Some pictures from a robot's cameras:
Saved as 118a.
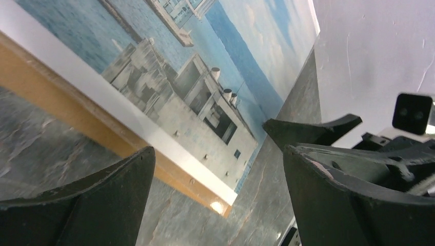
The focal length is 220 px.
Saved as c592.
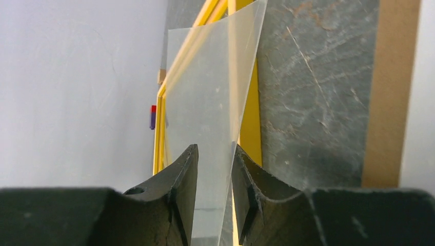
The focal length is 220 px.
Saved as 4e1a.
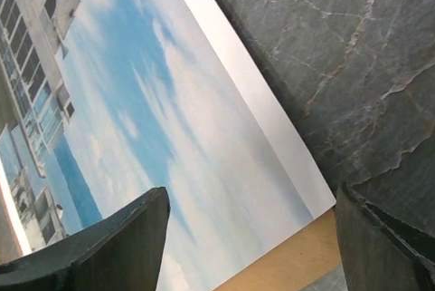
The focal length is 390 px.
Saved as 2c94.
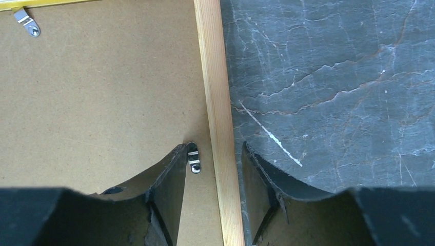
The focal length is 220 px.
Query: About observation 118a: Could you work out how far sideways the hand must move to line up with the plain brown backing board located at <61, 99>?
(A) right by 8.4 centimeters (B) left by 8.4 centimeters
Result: B
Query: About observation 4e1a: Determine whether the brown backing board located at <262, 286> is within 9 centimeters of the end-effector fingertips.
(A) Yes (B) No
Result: A
